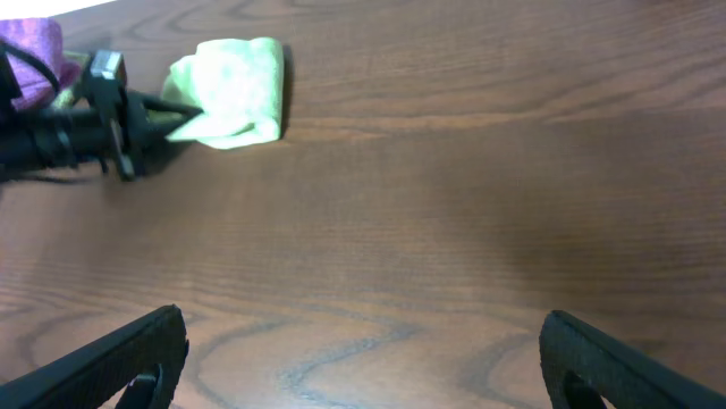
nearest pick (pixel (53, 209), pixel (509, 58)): pixel (509, 58)
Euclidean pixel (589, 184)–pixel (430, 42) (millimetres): 220
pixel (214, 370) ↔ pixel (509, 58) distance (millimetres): 397
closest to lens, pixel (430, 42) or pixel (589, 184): pixel (589, 184)
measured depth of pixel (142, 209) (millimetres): 410
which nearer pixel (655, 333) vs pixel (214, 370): pixel (655, 333)
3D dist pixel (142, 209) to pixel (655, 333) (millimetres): 476
